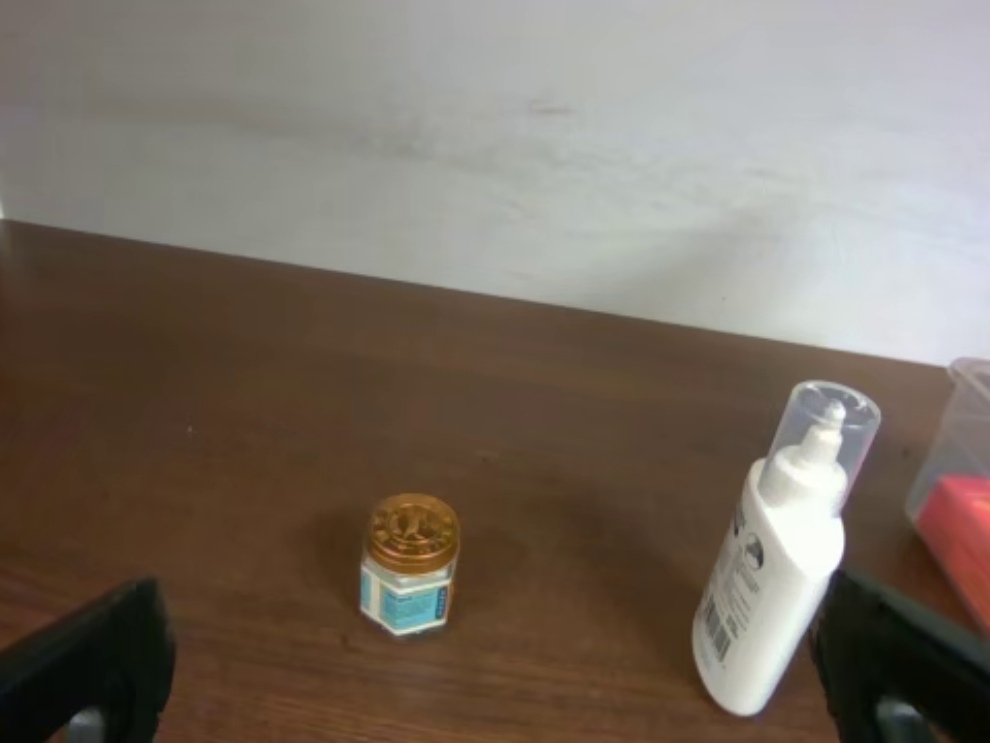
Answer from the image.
<question>What would you say the width of the jar is? Roughly is fine.</question>
<answer>about 37 mm</answer>
<question>Where along the depth axis is the bottle at (780,556), counting from the camera? Roughly is fine.</question>
<answer>about 231 mm</answer>
<question>Whats the length of the jar
Roughly is fine.</question>
<answer>about 60 mm</answer>
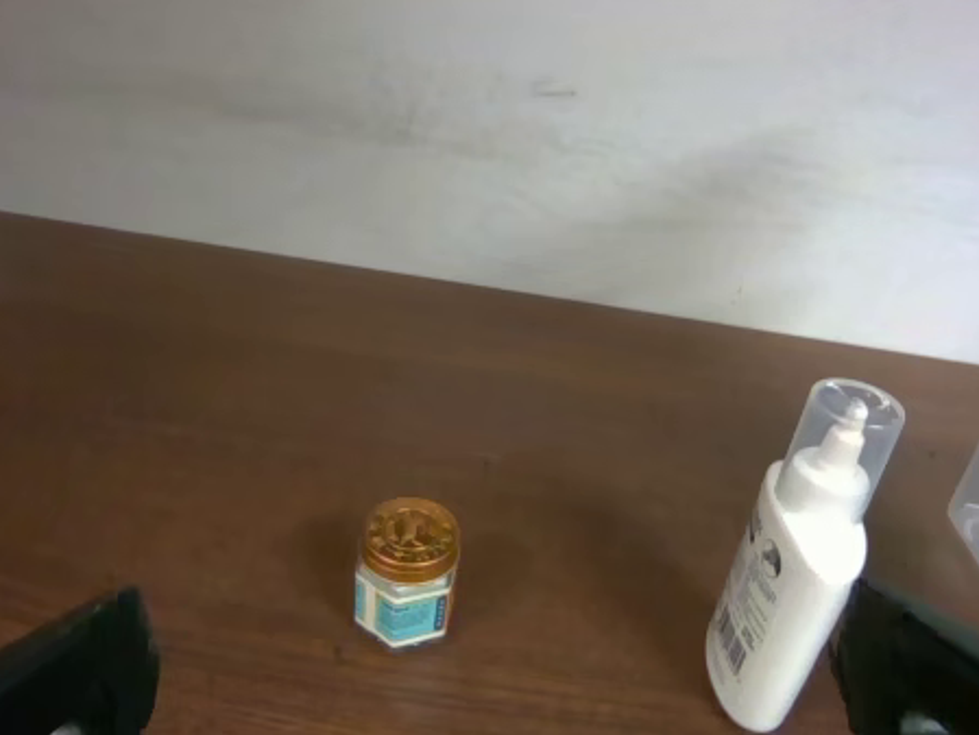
<question>What would you say the width of the small gold-lidded jar is? Roughly is fine.</question>
<answer>about 38 mm</answer>
<question>Where along the depth axis is the bottle at (799,561), counting from the camera? Roughly is fine.</question>
<answer>about 231 mm</answer>
<question>Whats the length of the small gold-lidded jar
Roughly is fine.</question>
<answer>about 60 mm</answer>
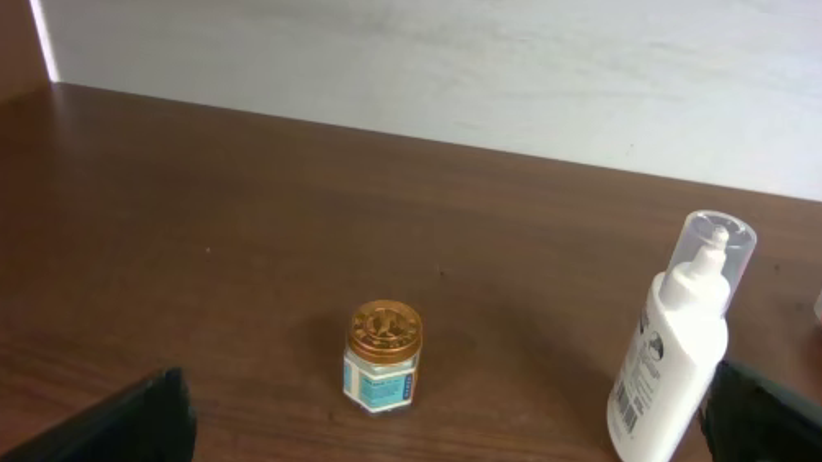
<question>Where along the depth axis is the bottle at (677,349), counting from the camera? Roughly is fine.</question>
<answer>about 231 mm</answer>
